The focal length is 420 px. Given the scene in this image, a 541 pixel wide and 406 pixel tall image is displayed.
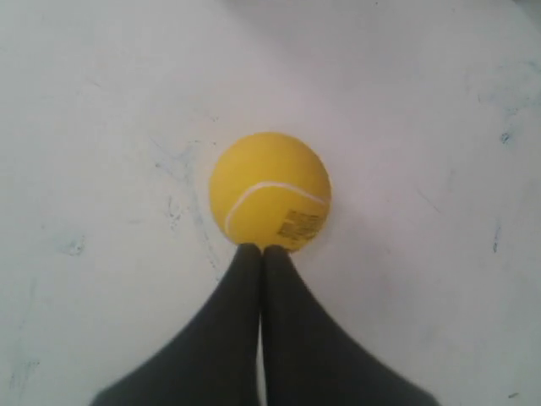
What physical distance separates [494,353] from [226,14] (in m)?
0.27

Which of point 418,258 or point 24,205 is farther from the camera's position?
point 418,258

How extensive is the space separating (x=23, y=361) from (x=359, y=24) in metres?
0.26

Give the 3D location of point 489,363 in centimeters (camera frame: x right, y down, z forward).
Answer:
(13.9, 11.3, 26.5)

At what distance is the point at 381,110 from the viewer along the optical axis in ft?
0.86

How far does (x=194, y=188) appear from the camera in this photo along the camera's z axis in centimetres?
23.1

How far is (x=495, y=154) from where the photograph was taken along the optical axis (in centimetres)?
27.6

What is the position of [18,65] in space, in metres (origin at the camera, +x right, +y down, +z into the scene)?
(-0.129, -0.061, 0.216)

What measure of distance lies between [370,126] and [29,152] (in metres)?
0.19

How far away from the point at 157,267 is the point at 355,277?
4.52 inches

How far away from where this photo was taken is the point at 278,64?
24.8 cm

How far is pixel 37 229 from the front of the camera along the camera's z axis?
0.21 meters

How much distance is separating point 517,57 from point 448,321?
182mm

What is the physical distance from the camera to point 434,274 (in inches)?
10.29

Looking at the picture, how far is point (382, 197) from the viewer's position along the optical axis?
0.844ft

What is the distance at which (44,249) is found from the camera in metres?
0.21

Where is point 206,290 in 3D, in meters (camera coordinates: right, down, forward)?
(-0.034, 0.058, 0.227)

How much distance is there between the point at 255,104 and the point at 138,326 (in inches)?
5.41

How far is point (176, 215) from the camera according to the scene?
22.8 cm

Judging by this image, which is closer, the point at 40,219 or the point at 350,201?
the point at 40,219
